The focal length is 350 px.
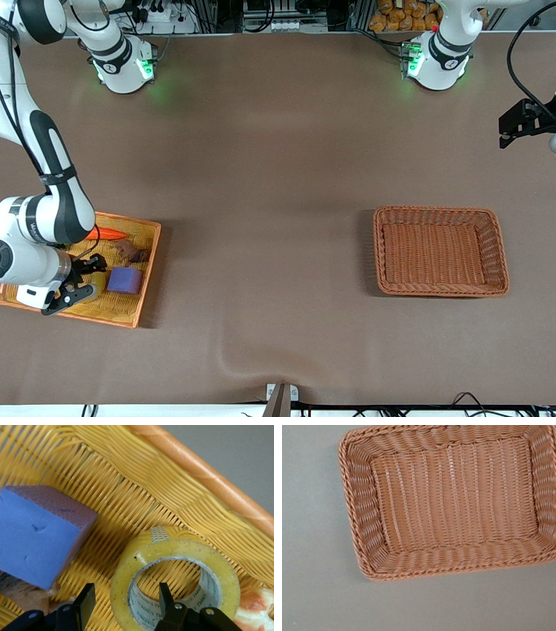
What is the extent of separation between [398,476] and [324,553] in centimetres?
19.6

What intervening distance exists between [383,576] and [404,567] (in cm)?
3.8

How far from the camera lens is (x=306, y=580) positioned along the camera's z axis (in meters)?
0.67

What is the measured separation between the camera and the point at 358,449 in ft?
1.93

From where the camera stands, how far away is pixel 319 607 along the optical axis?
670 mm

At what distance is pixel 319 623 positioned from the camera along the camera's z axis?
0.67 meters

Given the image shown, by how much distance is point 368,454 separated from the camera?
0.61 metres

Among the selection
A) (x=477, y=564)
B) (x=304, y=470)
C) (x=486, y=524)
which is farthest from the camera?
(x=304, y=470)

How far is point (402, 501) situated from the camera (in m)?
0.62

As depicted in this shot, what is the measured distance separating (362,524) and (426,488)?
0.13 m

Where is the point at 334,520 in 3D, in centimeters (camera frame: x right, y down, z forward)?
(-14.9, -1.2, 64.9)

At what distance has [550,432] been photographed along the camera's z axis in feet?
1.71

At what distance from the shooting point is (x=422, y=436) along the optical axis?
22.57 inches

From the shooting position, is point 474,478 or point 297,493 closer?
point 474,478

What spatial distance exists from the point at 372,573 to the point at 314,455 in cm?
23.3

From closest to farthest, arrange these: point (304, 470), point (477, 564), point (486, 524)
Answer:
point (477, 564) < point (486, 524) < point (304, 470)

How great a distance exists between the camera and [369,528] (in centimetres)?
60.5

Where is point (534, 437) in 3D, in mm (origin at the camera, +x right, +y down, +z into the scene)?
(191, -148, 563)

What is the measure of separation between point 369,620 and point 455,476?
1.016 feet

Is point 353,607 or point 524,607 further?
point 353,607

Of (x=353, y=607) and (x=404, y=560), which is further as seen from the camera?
(x=353, y=607)

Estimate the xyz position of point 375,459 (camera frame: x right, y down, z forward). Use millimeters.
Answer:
(-74, -117, 620)

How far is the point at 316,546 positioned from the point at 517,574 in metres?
0.37
